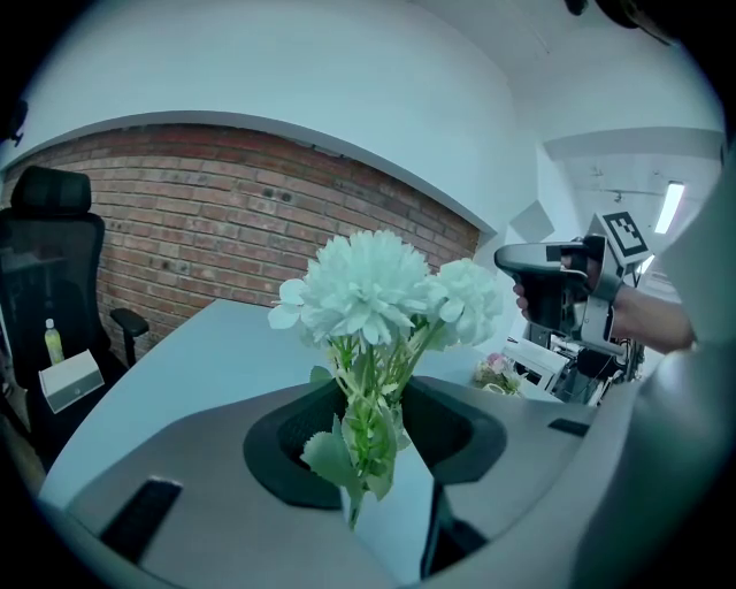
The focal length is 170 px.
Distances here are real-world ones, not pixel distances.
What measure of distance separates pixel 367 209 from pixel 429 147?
0.388 m

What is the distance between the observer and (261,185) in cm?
53.7

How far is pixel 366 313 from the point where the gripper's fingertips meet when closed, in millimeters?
57

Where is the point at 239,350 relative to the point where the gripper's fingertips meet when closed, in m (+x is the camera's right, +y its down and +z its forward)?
(-0.326, 0.090, 0.243)

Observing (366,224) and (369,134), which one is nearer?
(369,134)

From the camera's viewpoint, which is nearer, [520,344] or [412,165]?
[412,165]

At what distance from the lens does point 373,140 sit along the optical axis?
0.517m

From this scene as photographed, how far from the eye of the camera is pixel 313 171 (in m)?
0.593

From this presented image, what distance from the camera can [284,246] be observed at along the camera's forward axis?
62.6 cm

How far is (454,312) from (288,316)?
87 mm

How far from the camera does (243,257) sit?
57.4cm

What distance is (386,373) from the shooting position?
0.086 metres

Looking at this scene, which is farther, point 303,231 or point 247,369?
point 303,231

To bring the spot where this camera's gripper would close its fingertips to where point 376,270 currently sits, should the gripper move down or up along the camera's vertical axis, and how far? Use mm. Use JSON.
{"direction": "up", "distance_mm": 63}

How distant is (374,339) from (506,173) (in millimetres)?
1333

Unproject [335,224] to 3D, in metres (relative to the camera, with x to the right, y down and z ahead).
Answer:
(-0.144, -0.273, 0.677)

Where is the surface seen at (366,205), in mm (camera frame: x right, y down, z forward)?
(-19, -372, 702)

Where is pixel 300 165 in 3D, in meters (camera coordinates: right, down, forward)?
(-0.275, -0.499, 0.568)

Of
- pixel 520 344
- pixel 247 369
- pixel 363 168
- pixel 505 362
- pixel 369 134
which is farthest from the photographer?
pixel 520 344

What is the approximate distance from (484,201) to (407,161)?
1.630 feet

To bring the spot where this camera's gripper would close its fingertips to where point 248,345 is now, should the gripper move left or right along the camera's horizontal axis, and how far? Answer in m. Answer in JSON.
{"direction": "left", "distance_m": 0.321}

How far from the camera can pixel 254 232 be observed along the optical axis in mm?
572

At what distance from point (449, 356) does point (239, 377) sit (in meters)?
0.704

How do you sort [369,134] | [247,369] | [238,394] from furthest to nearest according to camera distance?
[369,134] > [247,369] > [238,394]

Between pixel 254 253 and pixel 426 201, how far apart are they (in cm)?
81.3

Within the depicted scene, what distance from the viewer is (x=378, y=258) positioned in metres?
0.080

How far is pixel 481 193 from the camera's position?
2.448 ft
